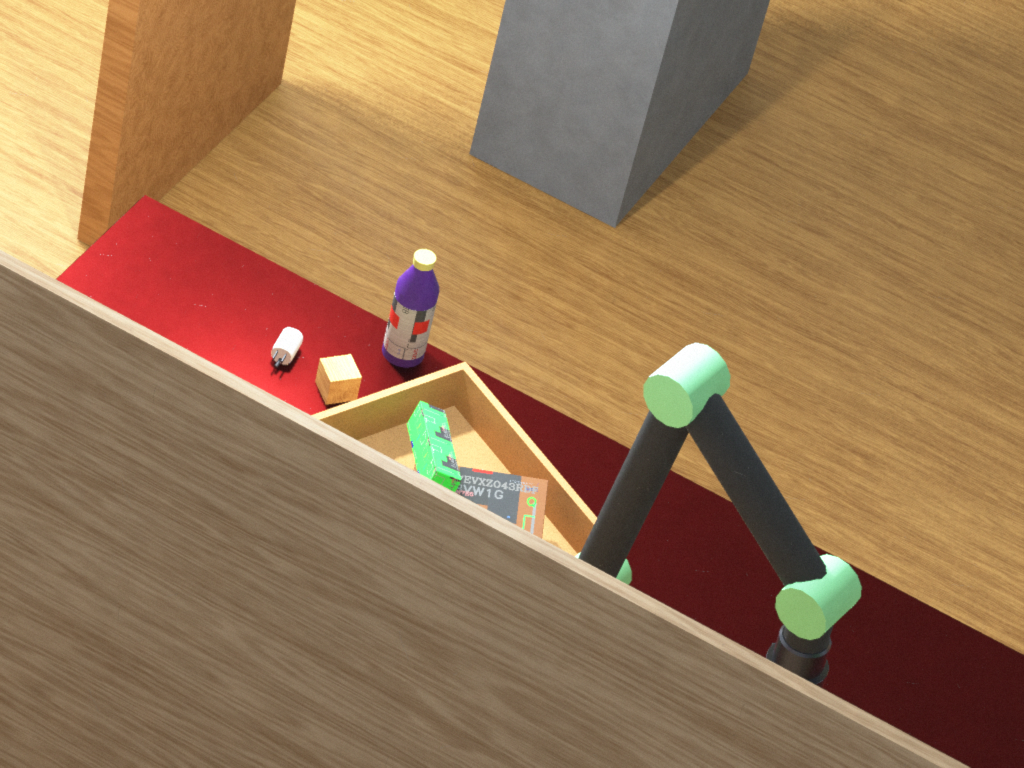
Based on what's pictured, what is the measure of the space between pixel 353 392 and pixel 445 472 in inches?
11.75

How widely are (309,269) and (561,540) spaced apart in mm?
1483

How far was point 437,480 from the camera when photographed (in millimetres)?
4492

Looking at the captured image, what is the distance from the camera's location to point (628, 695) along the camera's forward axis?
3912 millimetres

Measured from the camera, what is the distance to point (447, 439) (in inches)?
180.35

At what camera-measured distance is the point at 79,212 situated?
599.0cm

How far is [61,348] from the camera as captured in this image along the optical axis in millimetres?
4046

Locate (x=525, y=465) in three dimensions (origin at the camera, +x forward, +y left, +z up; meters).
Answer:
(4.667, -0.018, -0.110)

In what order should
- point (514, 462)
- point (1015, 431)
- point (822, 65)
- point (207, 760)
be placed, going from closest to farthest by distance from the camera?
point (207, 760) < point (514, 462) < point (1015, 431) < point (822, 65)

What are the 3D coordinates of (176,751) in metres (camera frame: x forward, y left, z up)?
(4.387, 0.427, -0.468)

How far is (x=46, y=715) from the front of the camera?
176.35 inches

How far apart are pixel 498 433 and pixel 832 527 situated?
1.234m

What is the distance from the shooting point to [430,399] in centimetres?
473.3

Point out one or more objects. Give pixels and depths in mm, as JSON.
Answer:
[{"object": "plug", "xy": [286, 346], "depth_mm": 4758}, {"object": "cube", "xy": [338, 379], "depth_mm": 4711}]

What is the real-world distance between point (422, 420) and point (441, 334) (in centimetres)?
134.5

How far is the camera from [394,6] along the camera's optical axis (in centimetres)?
655.7

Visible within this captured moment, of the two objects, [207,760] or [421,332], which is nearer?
[207,760]

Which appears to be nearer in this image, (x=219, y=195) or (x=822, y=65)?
(x=219, y=195)
